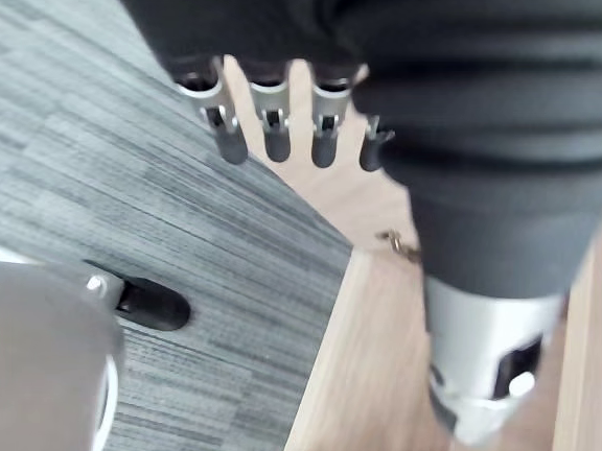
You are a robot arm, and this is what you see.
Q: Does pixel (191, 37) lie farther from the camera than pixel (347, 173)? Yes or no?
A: No.
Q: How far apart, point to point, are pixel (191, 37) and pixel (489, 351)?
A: 12.1 cm.
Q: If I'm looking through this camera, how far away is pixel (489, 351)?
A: 10.1 cm.
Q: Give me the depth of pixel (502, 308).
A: 8.8 cm.
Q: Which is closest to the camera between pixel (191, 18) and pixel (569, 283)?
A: Pixel (191, 18).
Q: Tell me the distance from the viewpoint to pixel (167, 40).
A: 6.4 cm.
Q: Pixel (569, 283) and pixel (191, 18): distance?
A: 11.0 cm.
